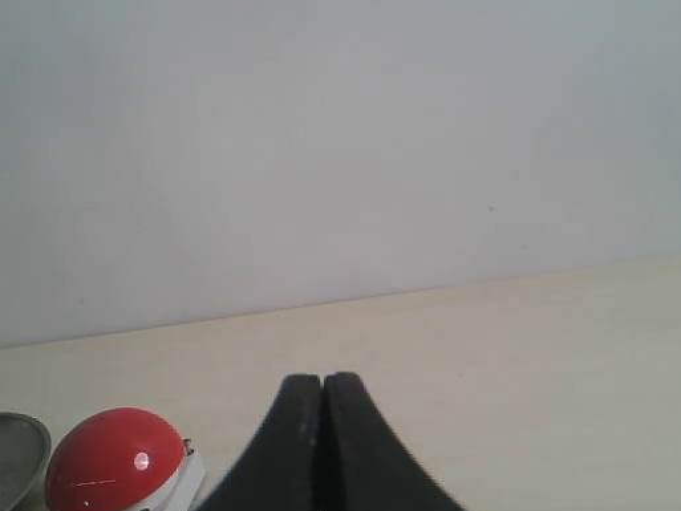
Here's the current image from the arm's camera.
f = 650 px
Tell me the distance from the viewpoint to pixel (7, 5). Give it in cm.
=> 58.6 cm.
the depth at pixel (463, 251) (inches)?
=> 26.5 in.
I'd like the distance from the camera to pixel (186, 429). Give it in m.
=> 0.529 m.
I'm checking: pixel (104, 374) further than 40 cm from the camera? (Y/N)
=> Y.
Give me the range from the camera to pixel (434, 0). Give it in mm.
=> 572 mm.
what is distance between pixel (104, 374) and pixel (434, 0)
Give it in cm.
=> 46.9 cm.
